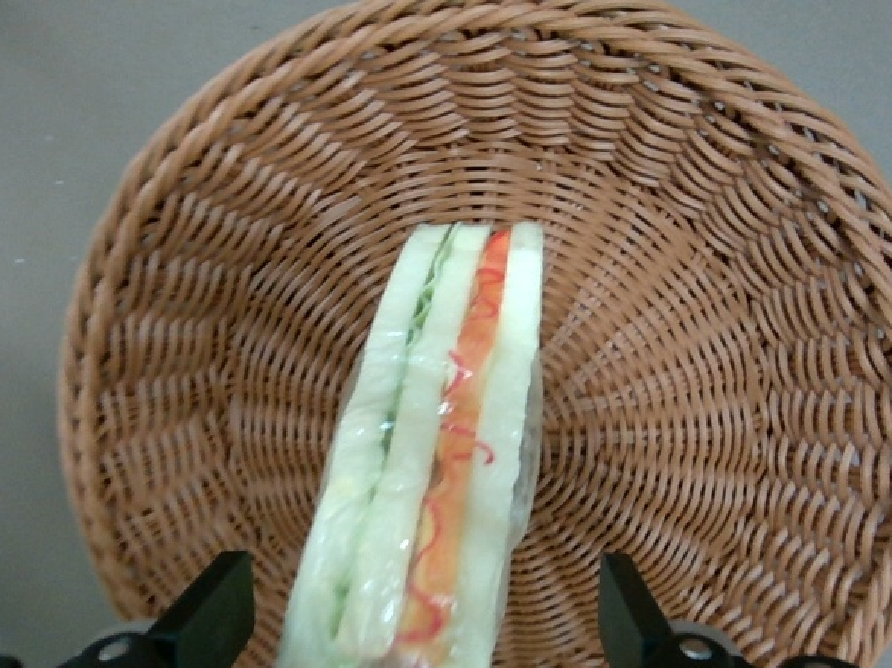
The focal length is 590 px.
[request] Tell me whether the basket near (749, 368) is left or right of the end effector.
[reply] right
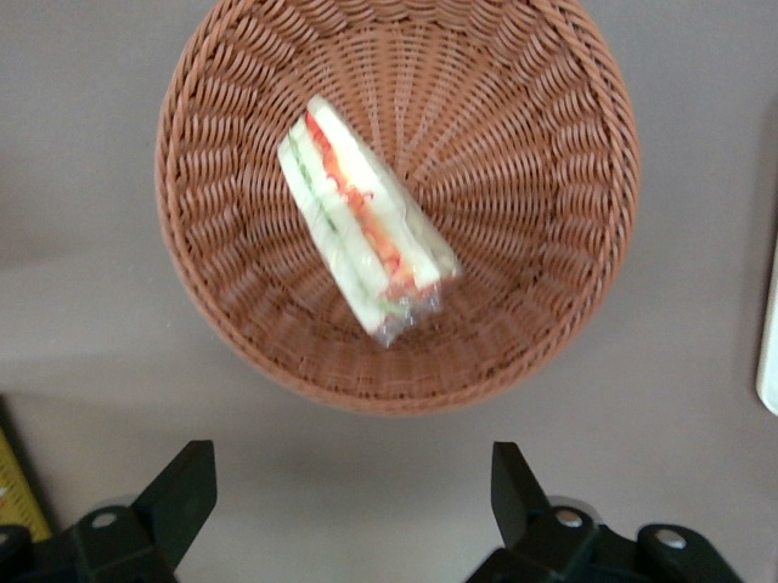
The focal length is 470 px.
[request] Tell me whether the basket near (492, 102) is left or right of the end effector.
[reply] right
